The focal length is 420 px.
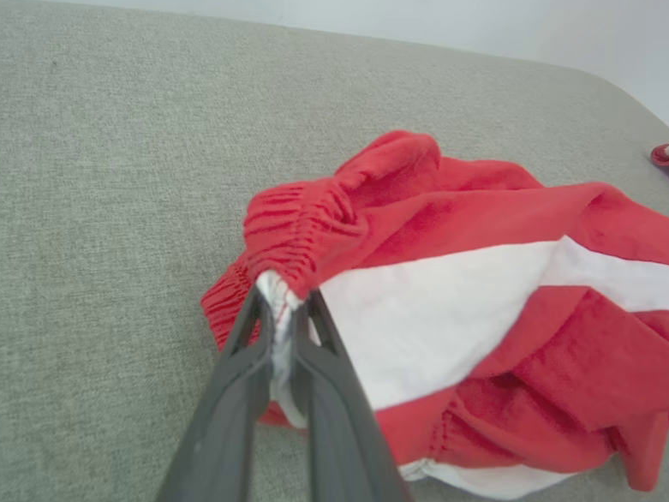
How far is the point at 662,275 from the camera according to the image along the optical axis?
19.0cm

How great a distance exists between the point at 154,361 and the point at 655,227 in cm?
23.3

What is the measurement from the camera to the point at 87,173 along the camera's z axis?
16.3 cm

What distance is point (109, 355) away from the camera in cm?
12.7

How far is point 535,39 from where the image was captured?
68.7 centimetres

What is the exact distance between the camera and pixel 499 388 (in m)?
0.162

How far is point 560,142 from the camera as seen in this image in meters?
0.356

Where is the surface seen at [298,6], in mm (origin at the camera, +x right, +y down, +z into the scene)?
(-42, -283, 479)

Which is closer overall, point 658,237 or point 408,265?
point 408,265

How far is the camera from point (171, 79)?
0.732 ft

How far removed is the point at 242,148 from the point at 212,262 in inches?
2.82

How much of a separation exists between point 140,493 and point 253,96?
0.671 feet

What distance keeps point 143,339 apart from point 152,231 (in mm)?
46

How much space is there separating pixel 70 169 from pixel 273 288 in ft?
0.415

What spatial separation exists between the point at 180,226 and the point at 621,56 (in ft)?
3.063

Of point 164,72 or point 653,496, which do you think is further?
point 164,72

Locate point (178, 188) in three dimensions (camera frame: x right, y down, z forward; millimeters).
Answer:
(-68, -28, 176)

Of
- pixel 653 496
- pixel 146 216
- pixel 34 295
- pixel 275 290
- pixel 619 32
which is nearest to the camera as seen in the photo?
pixel 275 290

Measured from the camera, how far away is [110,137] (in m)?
0.179

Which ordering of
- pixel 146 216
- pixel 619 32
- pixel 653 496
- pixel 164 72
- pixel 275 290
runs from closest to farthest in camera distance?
pixel 275 290, pixel 146 216, pixel 653 496, pixel 164 72, pixel 619 32

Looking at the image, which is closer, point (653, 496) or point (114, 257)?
point (114, 257)

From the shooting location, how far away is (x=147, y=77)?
0.711 feet

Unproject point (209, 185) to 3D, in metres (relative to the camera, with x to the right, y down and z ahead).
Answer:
(-0.057, -0.030, 0.184)
